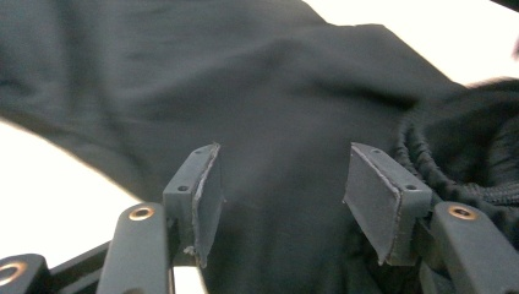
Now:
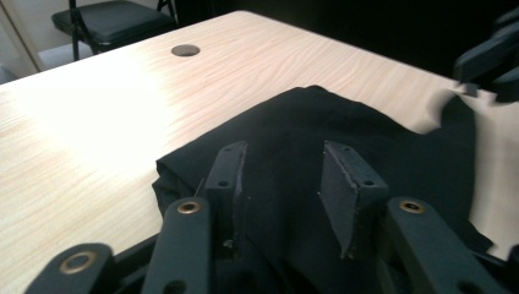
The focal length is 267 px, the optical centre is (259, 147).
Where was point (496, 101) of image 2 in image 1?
moved
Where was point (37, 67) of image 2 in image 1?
out of view
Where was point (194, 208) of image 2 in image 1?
on the gripper
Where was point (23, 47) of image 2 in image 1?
out of view
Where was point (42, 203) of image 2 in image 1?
out of view
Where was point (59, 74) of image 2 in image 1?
out of view
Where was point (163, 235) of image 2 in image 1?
on the gripper
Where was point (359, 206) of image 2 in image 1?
on the gripper
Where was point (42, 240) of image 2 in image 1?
out of view
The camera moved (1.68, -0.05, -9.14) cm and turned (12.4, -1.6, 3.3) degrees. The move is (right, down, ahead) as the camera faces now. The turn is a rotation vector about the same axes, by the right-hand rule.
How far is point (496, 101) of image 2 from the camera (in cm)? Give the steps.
In image 1: it moved, so can't triangulate
Depth by eye ≈ 18.8 cm
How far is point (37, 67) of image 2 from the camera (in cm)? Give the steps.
In image 1: out of view, so can't triangulate
Depth by eye ≈ 128.2 cm
